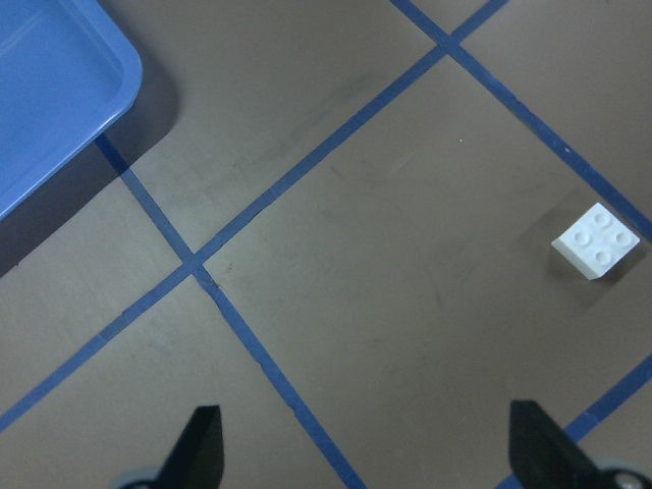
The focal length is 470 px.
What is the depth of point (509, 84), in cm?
32.3
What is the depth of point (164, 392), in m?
0.326
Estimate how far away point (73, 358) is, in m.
0.342
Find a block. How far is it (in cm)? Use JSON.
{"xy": [598, 239], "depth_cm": 27.5}
